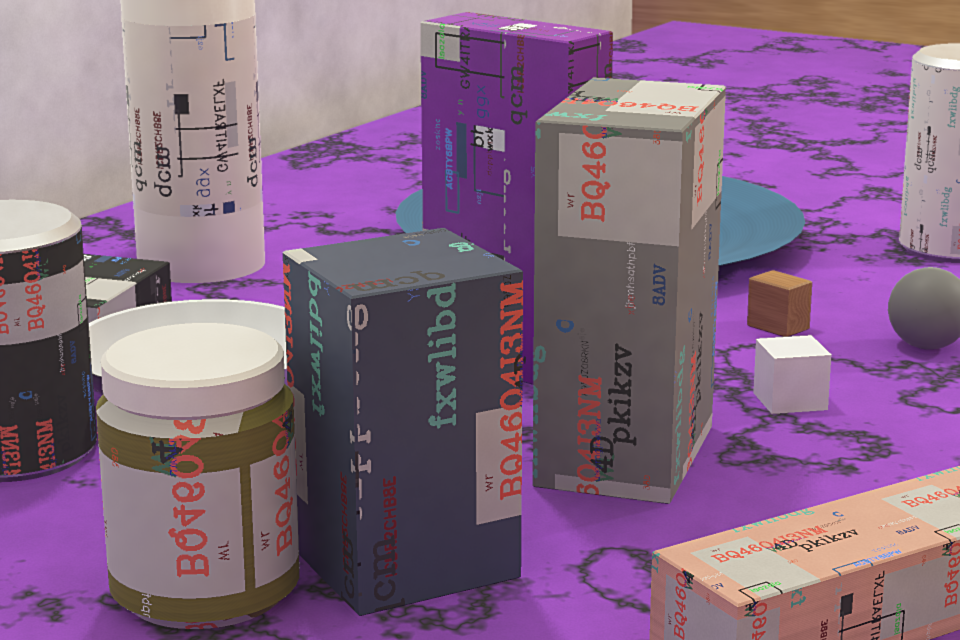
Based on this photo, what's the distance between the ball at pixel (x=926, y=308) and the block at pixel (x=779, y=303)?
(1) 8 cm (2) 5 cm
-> 1
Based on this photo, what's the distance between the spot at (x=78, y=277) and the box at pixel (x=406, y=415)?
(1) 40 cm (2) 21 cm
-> 2
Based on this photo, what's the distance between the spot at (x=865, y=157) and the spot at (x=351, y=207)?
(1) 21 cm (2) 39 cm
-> 2
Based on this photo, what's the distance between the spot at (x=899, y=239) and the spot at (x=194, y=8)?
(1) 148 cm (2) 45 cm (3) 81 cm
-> 2
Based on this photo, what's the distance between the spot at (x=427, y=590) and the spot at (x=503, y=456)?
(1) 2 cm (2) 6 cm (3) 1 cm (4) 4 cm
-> 2
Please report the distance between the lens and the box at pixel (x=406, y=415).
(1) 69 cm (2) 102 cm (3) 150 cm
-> 1
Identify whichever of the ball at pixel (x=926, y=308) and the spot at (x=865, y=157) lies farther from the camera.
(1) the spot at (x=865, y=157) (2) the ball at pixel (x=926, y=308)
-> 1
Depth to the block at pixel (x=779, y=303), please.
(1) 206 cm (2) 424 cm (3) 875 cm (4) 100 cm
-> 4
